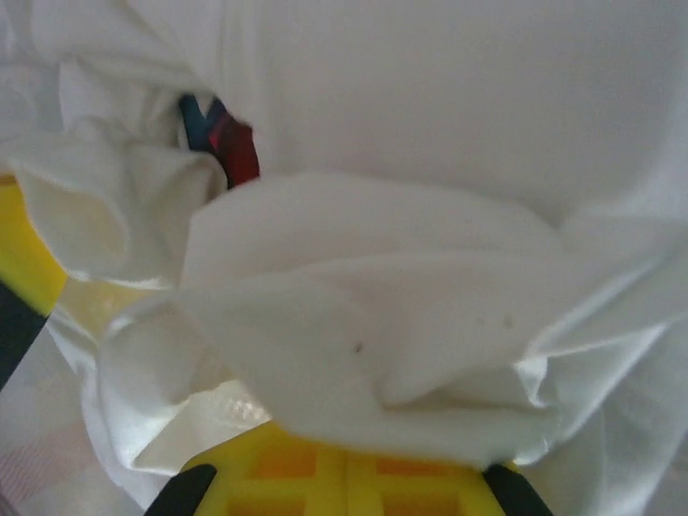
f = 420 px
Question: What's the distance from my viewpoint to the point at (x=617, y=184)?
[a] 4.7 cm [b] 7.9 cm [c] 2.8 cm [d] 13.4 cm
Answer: [b]

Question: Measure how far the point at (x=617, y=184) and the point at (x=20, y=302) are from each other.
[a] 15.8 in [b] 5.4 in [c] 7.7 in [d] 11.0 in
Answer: [b]

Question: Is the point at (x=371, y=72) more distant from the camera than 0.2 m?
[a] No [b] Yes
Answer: [a]

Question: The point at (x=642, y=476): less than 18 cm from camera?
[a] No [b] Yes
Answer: [b]

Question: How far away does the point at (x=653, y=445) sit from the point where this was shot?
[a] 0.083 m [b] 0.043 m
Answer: [a]

